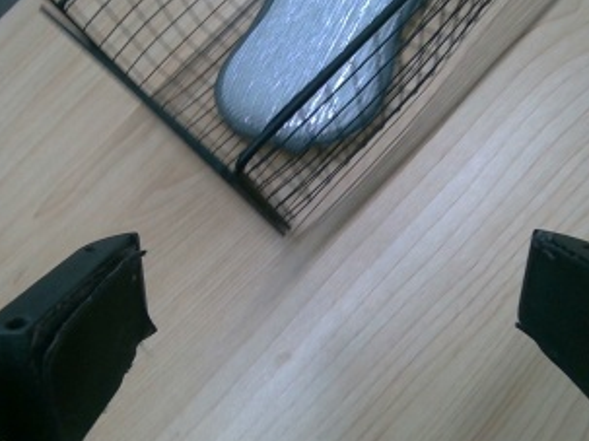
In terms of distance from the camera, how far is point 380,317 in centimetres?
19.8

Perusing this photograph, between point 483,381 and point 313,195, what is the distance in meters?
0.12

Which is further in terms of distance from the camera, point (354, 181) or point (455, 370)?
point (354, 181)

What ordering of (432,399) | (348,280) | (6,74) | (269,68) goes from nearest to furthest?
(432,399)
(348,280)
(269,68)
(6,74)

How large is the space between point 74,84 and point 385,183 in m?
0.23

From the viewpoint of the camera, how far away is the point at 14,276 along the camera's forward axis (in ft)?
0.85

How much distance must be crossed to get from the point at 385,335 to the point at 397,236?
0.157 ft

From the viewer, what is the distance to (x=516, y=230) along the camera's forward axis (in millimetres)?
195

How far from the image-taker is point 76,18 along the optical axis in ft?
1.05

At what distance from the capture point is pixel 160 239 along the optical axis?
0.24 metres

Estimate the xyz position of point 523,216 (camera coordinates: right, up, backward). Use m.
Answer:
(0.106, 0.002, -0.196)

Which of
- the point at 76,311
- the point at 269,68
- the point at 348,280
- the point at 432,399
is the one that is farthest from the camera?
the point at 269,68

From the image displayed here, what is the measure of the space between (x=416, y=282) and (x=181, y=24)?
0.23 meters

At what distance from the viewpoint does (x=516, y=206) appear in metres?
0.20

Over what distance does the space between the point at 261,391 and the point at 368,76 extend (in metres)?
0.17

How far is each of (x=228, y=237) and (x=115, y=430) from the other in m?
0.12

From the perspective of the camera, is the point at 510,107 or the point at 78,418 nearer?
the point at 78,418

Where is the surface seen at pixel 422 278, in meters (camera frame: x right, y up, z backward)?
(0.060, -0.027, -0.199)

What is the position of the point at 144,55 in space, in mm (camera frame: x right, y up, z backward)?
(-101, 112, -284)

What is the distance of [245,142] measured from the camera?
238 millimetres

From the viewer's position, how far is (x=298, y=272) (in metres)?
0.21

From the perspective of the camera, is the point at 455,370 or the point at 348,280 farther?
the point at 348,280

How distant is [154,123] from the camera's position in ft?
0.88
